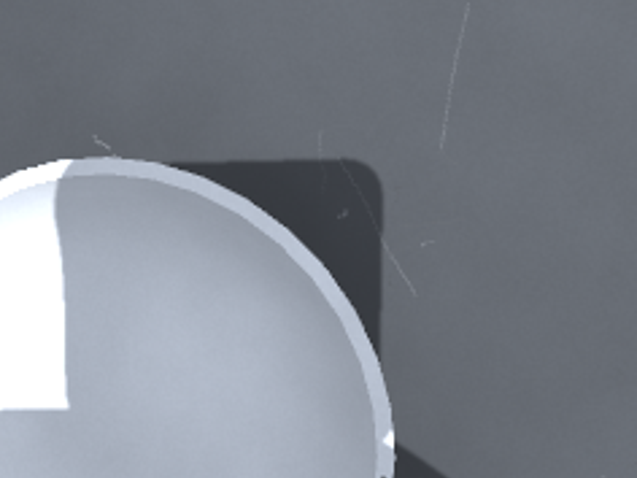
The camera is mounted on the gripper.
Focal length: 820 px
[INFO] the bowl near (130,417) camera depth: 174mm
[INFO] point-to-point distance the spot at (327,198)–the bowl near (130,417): 62mm
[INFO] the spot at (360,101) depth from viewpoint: 155mm
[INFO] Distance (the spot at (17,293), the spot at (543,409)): 107mm
